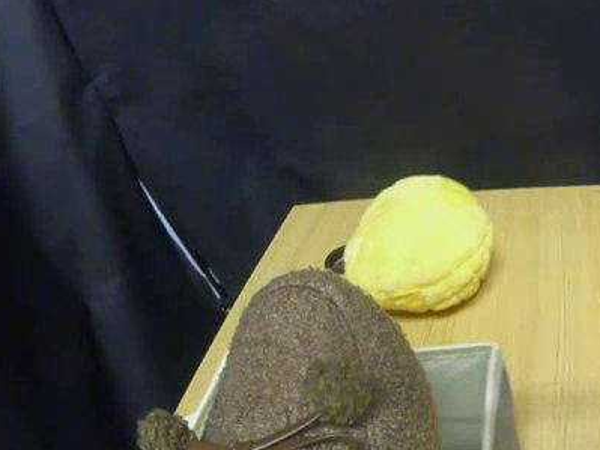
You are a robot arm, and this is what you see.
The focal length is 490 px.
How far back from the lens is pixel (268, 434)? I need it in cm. 14.0 cm.
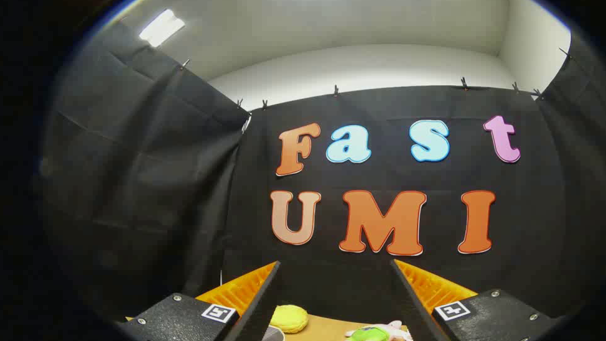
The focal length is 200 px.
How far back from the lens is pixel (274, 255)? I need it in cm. 95.7 cm.
